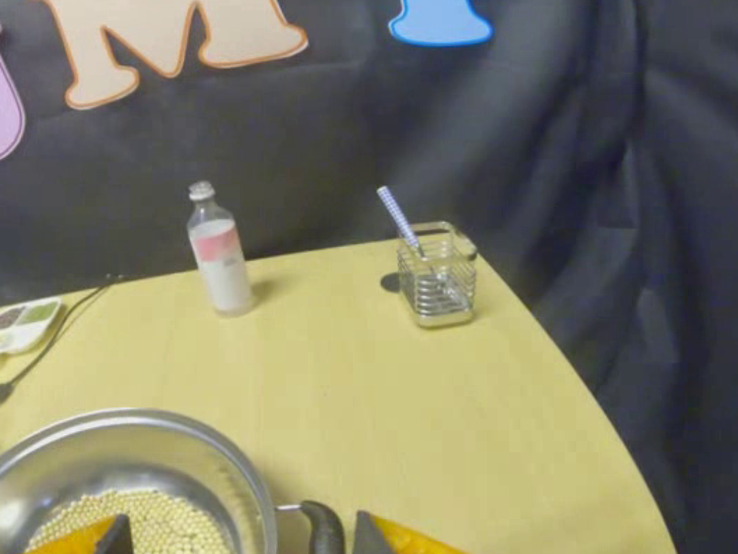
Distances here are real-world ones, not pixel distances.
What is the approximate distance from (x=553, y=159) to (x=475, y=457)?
59.3 centimetres

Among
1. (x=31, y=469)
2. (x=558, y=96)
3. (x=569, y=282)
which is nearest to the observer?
(x=31, y=469)

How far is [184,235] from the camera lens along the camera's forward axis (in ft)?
2.335

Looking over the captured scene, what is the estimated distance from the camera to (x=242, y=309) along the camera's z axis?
59.7 centimetres

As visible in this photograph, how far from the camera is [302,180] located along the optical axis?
0.701m

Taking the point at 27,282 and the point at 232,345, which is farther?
the point at 27,282

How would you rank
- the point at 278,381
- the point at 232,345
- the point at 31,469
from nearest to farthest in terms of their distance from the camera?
the point at 31,469 < the point at 278,381 < the point at 232,345

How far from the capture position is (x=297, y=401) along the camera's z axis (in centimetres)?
44.1

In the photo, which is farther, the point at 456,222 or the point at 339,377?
the point at 456,222

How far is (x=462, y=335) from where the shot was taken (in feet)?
1.725

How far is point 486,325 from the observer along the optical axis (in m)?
0.542

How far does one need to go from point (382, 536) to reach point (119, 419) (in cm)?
29.1

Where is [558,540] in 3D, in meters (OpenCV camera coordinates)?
(0.170, 0.218, 0.279)

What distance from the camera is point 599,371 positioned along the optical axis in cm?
100.3

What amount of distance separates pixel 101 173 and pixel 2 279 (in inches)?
13.53

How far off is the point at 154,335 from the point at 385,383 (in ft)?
1.073

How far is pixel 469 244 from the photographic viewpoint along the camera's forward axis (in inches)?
20.93

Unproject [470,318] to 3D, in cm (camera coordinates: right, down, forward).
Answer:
(12.9, 5.5, 55.5)

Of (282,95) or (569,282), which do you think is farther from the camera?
(569,282)

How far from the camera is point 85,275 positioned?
0.711m

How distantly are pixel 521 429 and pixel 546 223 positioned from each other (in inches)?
20.38

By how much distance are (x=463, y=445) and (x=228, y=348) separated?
31.2 centimetres

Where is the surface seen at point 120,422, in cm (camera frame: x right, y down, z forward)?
(-20.0, 13.4, 31.2)
